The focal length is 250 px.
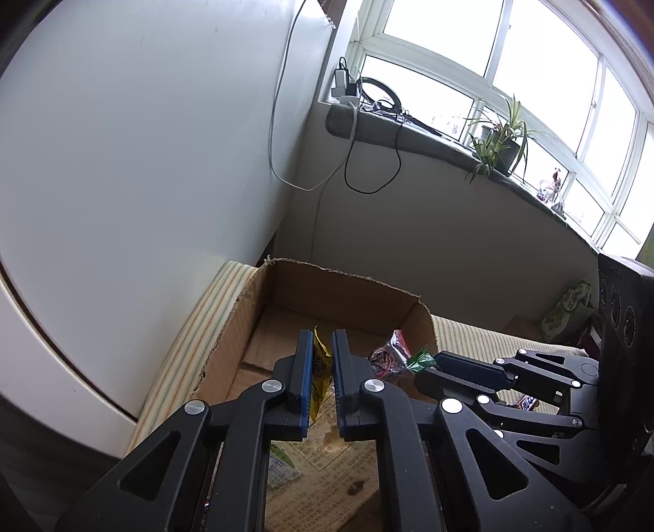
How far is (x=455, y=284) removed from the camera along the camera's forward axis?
28.38 inches

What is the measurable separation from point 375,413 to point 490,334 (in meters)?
0.351

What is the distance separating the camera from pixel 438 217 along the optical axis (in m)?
0.608

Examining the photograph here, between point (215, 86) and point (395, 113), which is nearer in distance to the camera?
point (215, 86)

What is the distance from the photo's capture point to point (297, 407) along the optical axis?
2.79 inches

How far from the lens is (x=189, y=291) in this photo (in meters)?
0.229

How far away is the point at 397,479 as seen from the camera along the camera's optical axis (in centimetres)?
3.9

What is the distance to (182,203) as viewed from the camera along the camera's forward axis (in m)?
0.175

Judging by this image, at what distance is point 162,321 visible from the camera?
184 mm

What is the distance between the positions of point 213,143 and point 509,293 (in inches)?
37.05

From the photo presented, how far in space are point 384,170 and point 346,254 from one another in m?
0.261

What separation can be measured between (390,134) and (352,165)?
12.3cm

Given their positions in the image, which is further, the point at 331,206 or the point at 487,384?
the point at 331,206

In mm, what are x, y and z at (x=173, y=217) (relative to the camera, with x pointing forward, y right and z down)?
(167, -115, -42)

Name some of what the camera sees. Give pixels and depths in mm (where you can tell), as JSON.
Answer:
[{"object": "yellow candy packet", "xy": [320, 381], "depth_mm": 110}, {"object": "grey window ledge", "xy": [409, 131]}, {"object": "potted plant", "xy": [497, 143], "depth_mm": 453}]

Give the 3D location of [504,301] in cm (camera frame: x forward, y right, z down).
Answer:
(73.5, 66.3, 10.8)

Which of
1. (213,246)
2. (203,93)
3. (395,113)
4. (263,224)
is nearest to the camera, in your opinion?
(203,93)

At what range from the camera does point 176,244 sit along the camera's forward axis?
18.5cm
